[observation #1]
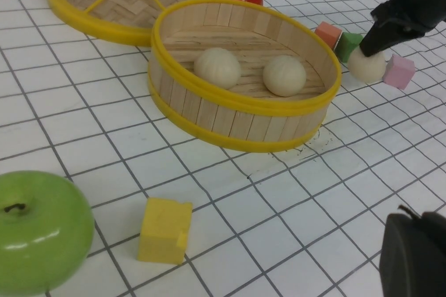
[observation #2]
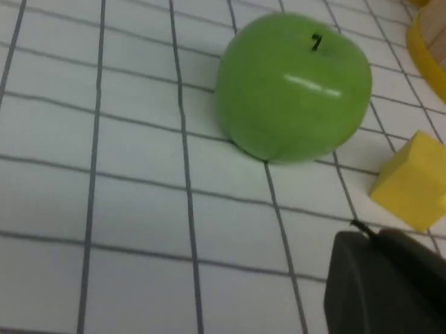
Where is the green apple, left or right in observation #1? left
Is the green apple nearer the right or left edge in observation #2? right
